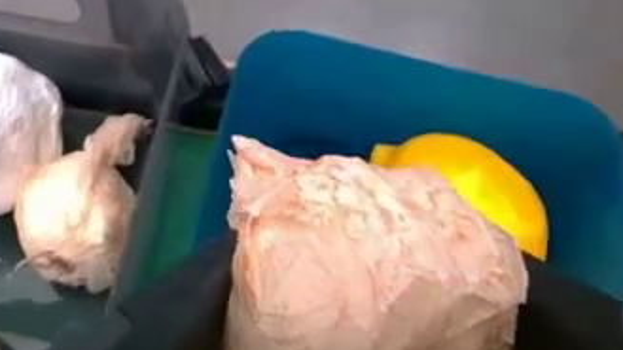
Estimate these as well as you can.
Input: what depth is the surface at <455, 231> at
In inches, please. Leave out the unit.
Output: 3.4
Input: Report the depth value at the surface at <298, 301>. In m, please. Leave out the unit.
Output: 0.078
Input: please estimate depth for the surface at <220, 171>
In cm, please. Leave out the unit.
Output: 20.1
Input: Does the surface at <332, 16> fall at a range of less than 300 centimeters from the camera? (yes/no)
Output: yes
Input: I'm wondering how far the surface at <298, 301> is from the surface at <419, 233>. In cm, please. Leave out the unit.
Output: 1.9
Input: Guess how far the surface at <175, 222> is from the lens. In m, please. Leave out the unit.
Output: 0.239
